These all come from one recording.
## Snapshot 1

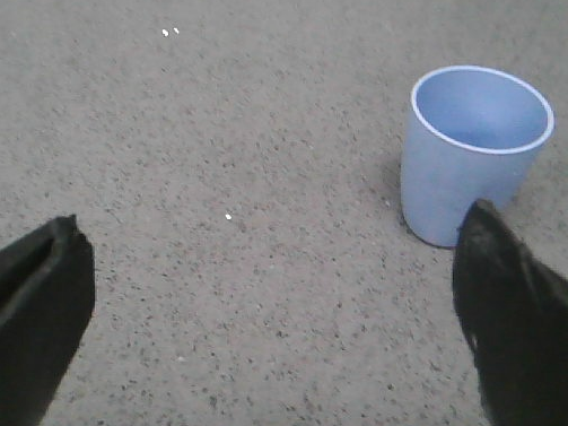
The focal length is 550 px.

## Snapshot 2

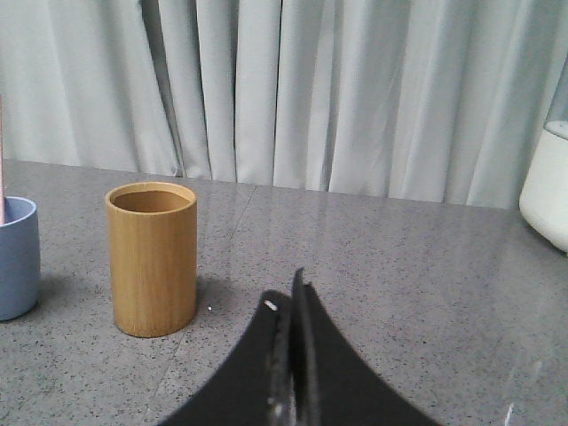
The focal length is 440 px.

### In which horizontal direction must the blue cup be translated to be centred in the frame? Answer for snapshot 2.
right

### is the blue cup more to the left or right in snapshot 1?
right

